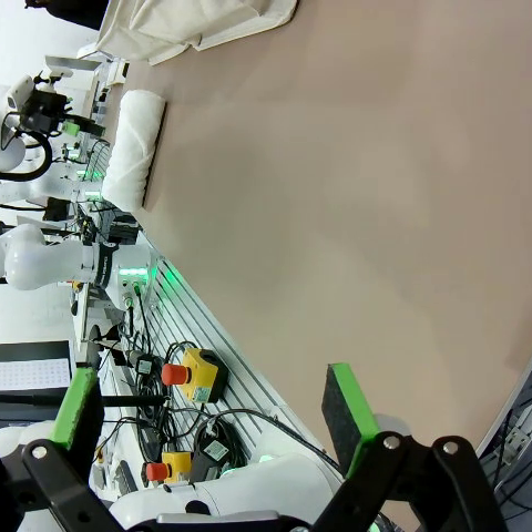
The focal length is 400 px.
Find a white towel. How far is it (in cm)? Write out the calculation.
Pixel: (135, 145)
Edges: (113, 145), (155, 155)
Apparent size = √((155 - 113)² + (155 - 145)²) = 43 px
Physical size ≈ 7.8 cm
Depth = focal length · physical size / apparent size = 400 · 7.8 / 43 = 72.6 cm
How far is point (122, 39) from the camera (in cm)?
61.3
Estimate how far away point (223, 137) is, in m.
0.457
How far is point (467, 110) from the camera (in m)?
0.182
